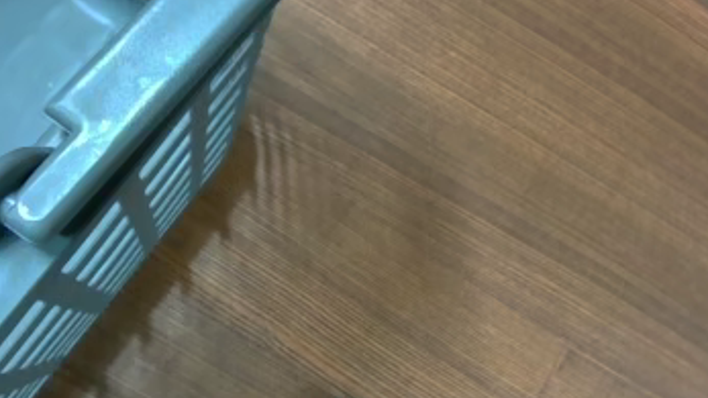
Estimate the camera's range to point column 458, row 205.
424 mm

Determine whether point column 278, row 43 is positioned at a distance of less than 300 mm from the camera.
no

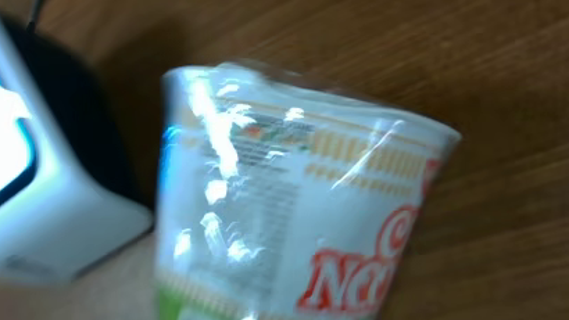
Estimate the camera's range to point column 464, row 229.
175 mm

Determine whether point column 143, row 266 is positioned at a distance of less than 96 mm from the camera.
no

